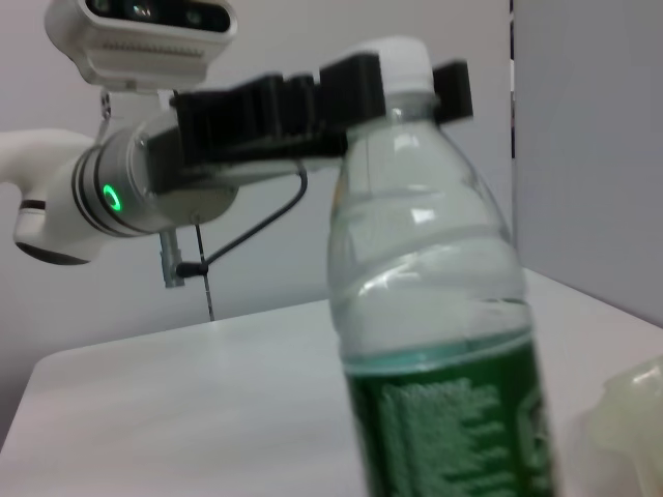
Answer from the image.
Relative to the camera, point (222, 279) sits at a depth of 30.3 inches.
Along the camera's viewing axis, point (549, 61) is 28.3 inches out.
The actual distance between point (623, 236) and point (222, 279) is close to 17.9 inches.
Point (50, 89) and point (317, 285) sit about 14.7 inches from each other.
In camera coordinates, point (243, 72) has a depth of 27.9 inches.
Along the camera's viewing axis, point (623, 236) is 25.9 inches out.
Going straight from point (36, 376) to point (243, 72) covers 15.4 inches.
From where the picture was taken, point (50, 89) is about 25.9 inches away.
